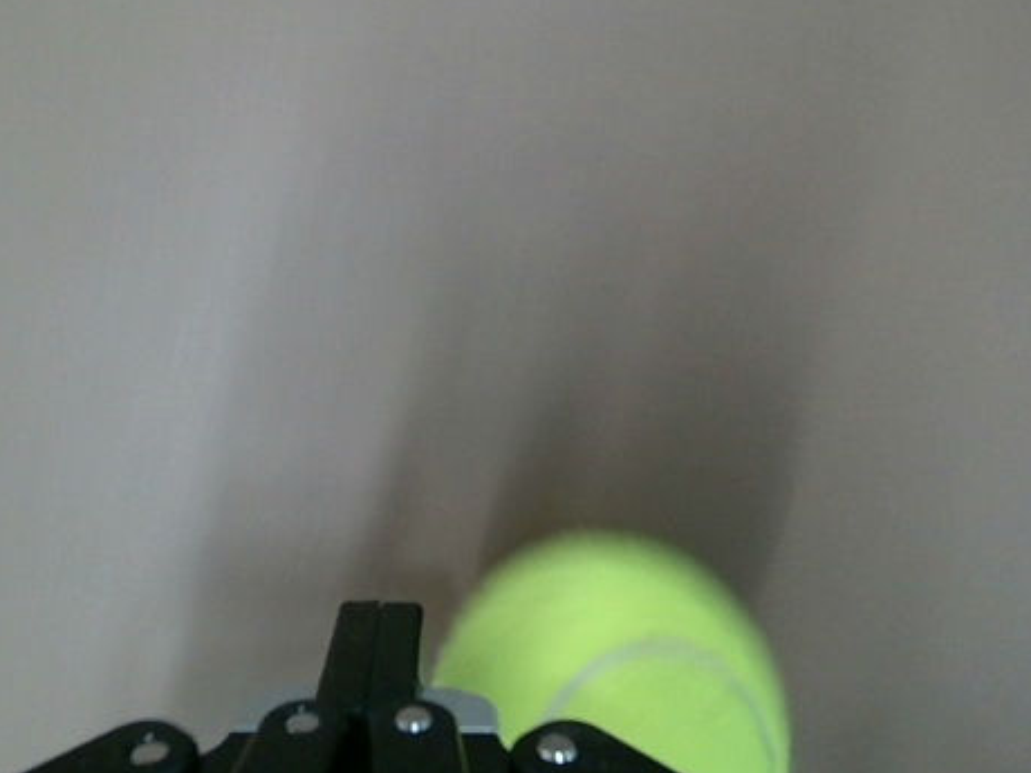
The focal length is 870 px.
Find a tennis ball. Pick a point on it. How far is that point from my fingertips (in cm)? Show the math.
Where the fingertips would meet: pixel (378, 651), depth ≈ 16.4 cm
Tennis ball: pixel (608, 632), depth ≈ 15.6 cm
Forward = object depth − fingertip depth = 15.6 − 16.4 = -0.8 cm
Right of the fingertips ≈ 4.2 cm
Down from the fingertips ≈ -0.7 cm
Straight-line distance = √(forward² + right² + down²) = √((-0.8)² + 4.2² + (-0.7)²) = 4.3 cm
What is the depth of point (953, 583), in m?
0.187
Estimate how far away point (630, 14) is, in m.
0.191
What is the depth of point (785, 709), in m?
0.183
